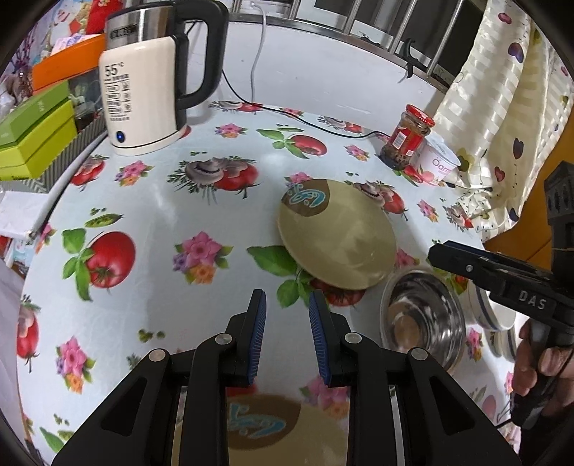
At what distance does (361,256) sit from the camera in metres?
0.241

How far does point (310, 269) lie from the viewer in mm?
203

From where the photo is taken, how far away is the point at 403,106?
19.83 inches

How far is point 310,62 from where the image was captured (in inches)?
16.61

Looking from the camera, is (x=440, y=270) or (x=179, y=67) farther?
(x=440, y=270)

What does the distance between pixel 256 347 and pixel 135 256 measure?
0.570ft

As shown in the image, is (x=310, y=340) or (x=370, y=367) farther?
(x=310, y=340)

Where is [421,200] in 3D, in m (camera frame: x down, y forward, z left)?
(-0.079, 0.361, -0.260)

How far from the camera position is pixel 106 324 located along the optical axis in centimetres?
14.0

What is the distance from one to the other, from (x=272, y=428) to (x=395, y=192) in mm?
378

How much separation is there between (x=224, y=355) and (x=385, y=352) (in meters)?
0.062

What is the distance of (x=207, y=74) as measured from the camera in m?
0.219

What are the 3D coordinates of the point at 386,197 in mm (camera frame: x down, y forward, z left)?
(-71, 329, -164)

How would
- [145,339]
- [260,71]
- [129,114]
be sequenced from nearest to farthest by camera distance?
1. [145,339]
2. [129,114]
3. [260,71]

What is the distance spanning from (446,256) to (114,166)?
410 mm

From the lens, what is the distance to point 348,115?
1.799 feet

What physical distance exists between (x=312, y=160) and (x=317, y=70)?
1.074 ft

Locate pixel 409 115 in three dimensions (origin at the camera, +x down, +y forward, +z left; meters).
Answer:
(-0.230, 0.309, -0.226)

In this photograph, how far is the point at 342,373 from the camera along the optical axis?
0.065 metres

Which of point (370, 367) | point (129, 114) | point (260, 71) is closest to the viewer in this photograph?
point (370, 367)

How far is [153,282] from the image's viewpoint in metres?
0.177

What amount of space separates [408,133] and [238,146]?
30.6cm

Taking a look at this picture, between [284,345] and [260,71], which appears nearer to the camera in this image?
[284,345]
